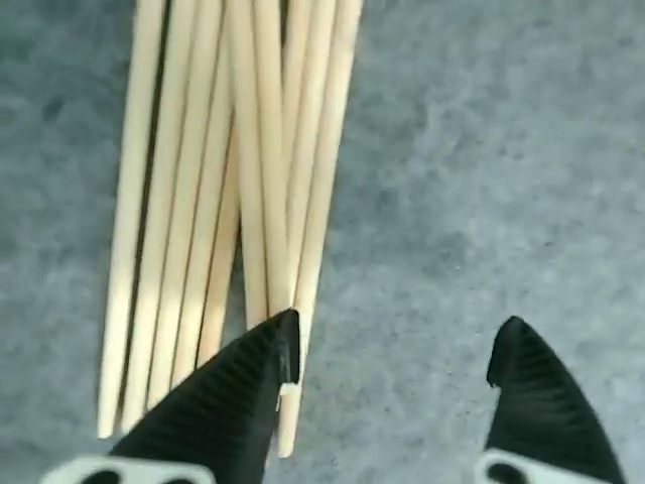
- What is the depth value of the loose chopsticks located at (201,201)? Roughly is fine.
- 13 centimetres
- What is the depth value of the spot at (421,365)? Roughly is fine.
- 15 centimetres
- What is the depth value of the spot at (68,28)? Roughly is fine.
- 11 centimetres
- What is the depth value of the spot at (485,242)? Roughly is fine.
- 14 centimetres
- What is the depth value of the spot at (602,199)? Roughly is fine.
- 14 centimetres
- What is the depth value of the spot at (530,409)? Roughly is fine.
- 9 centimetres
